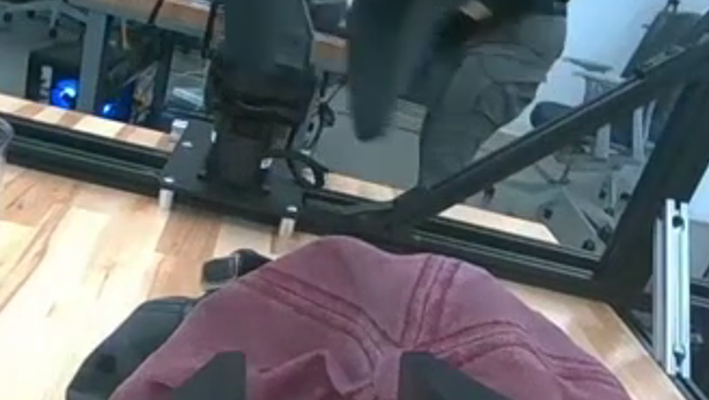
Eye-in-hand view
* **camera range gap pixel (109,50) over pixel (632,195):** 1263 millimeters
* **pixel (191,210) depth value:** 601 millimeters
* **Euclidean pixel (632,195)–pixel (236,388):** 609 millimeters
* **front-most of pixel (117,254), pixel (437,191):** pixel (117,254)
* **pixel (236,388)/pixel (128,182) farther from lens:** pixel (128,182)
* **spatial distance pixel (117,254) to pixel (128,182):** 126 millimeters
